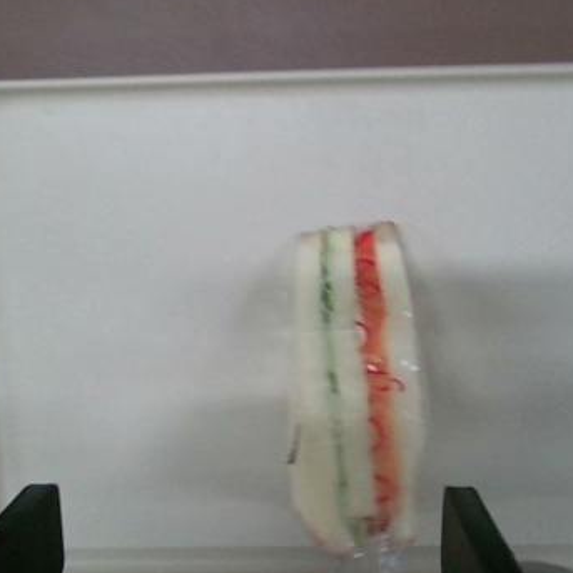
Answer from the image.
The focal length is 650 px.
Q: What about the sandwich, within 20 cm of the jaw tips?
A: Yes
Q: Is 30 cm more than the distance from the fingertips to the tray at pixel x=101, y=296?
A: Yes
